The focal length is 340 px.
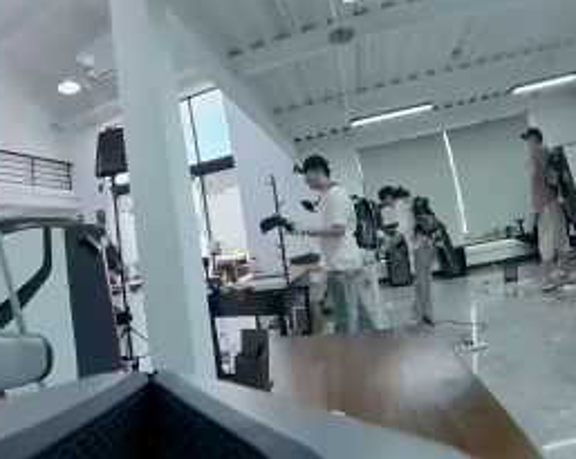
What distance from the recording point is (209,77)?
9.123ft

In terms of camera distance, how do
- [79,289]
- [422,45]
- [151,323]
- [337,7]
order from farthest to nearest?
[422,45] → [337,7] → [151,323] → [79,289]

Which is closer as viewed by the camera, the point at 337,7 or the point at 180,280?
the point at 180,280

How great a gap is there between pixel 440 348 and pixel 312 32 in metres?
2.66

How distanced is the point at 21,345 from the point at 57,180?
330.18 inches

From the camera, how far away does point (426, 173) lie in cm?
527.1

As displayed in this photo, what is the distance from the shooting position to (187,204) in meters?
1.48

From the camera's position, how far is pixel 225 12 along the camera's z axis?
2301 mm

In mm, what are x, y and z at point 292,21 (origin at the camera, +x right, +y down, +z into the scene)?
(138, -1717, 2646)

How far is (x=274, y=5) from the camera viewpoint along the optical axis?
7.834 ft

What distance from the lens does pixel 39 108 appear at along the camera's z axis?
19.433 feet

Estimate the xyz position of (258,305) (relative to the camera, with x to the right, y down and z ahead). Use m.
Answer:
(-0.145, 0.413, 1.857)

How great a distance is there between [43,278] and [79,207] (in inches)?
261.74

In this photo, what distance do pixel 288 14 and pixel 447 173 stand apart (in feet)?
11.81

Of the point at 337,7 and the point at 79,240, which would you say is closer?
the point at 79,240

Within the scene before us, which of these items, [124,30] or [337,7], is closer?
[124,30]

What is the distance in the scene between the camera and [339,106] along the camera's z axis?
458.8 cm

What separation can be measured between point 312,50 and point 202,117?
15.349ft

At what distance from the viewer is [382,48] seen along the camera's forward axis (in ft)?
11.26

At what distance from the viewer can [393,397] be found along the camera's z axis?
77.7 centimetres

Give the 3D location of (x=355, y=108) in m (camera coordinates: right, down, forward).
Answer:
(0.960, -1.595, 4.643)

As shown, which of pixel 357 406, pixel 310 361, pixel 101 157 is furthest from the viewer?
pixel 101 157

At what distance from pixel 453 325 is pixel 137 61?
3511 mm
